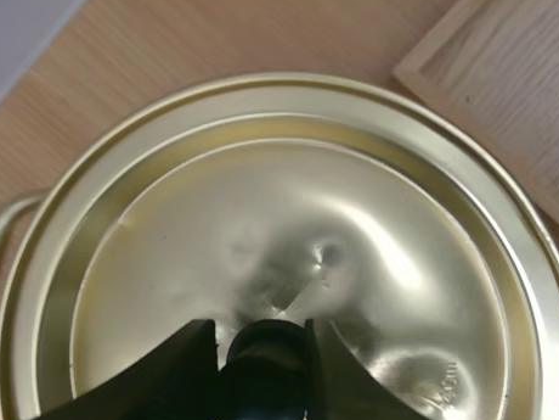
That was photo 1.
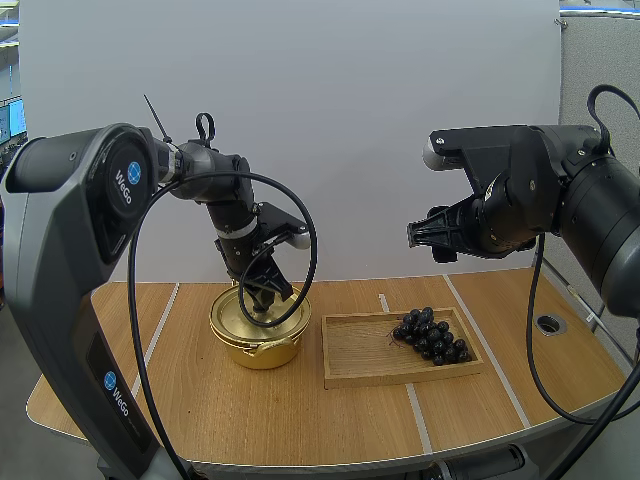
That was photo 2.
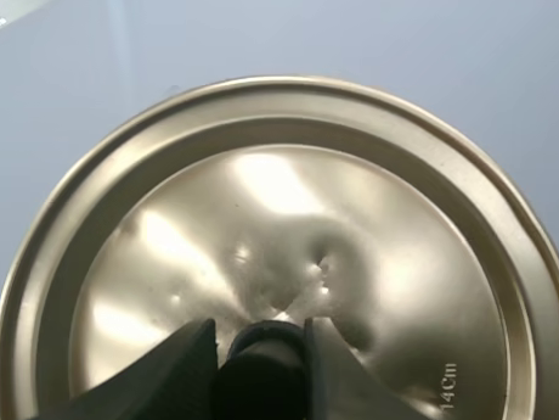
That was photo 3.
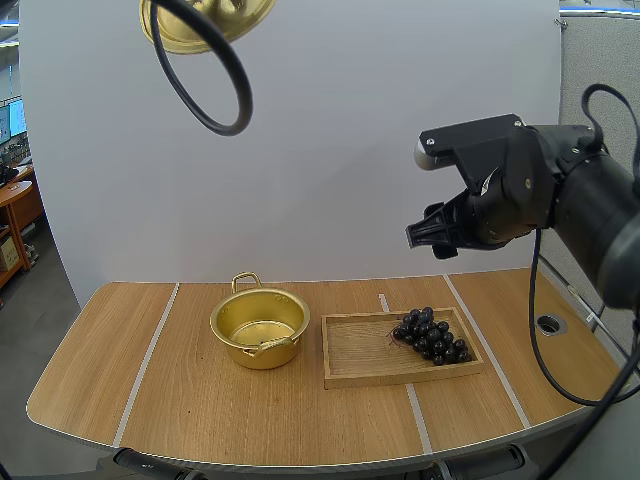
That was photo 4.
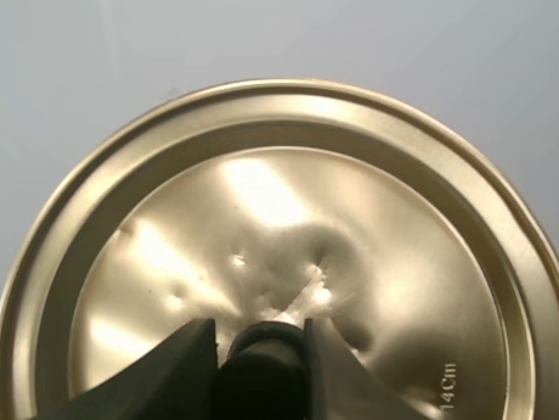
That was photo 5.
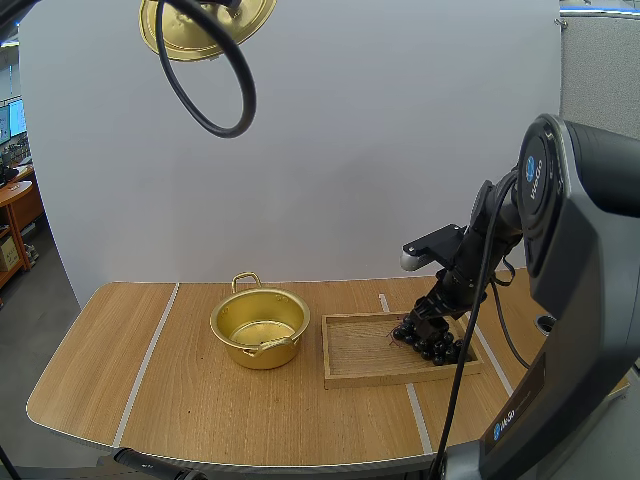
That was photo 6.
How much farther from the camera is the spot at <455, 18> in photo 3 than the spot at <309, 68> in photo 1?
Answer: 194 millimetres
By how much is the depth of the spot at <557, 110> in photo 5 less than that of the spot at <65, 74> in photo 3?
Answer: 75 millimetres
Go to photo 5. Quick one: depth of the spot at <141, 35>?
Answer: 423 millimetres
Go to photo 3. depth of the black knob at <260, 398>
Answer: 108 millimetres
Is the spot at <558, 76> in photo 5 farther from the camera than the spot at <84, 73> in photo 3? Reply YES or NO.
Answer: NO
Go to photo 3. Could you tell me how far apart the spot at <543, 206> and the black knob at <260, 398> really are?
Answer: 428 millimetres
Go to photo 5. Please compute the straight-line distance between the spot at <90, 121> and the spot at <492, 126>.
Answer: 352 millimetres
